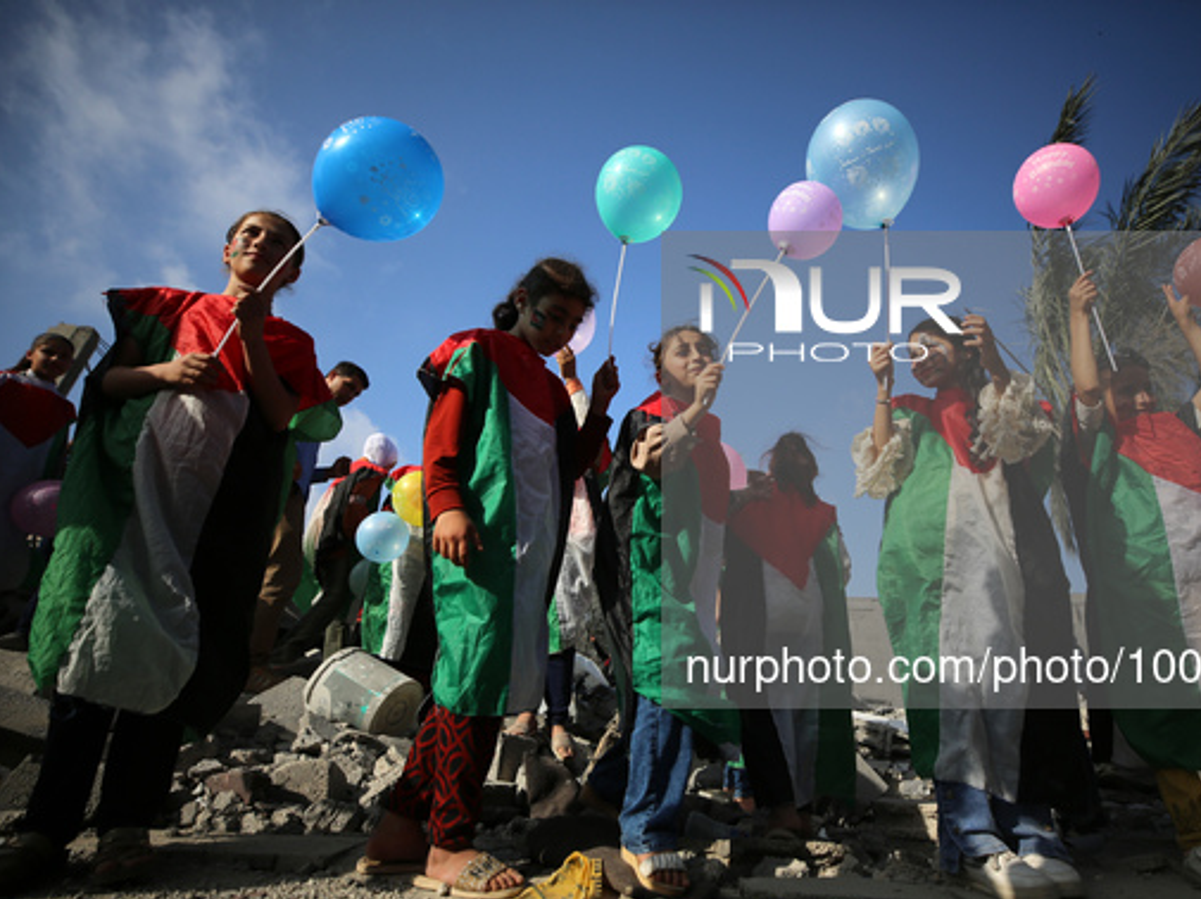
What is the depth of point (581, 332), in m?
4.004
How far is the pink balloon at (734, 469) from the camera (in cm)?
334.6
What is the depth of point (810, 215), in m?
3.156
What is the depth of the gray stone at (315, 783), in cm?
294.1
